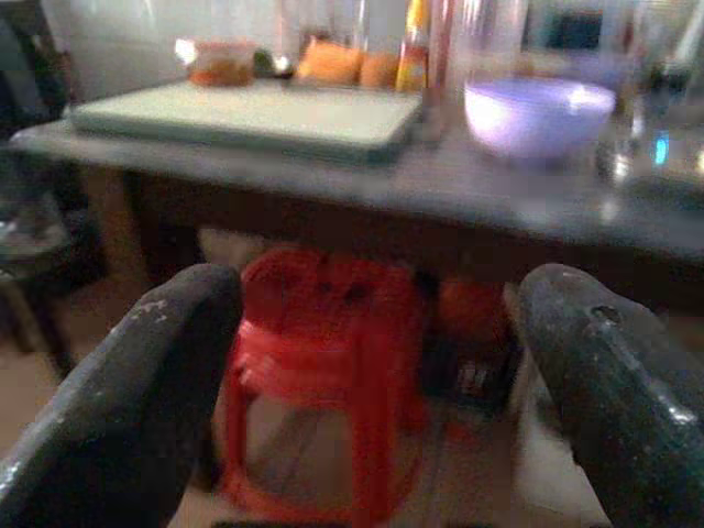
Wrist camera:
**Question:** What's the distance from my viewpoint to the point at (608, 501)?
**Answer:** The camera is 6.9 centimeters from the point at (608, 501).

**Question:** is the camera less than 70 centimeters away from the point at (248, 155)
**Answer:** yes

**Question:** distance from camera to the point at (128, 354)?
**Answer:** 6.3 centimeters.

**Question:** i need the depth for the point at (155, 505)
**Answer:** I'd estimate 6.5 centimeters.

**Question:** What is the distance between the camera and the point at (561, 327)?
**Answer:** It's about 8.4 centimeters away.

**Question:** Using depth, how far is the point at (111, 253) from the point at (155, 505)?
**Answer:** I'd say 54.7 centimeters.

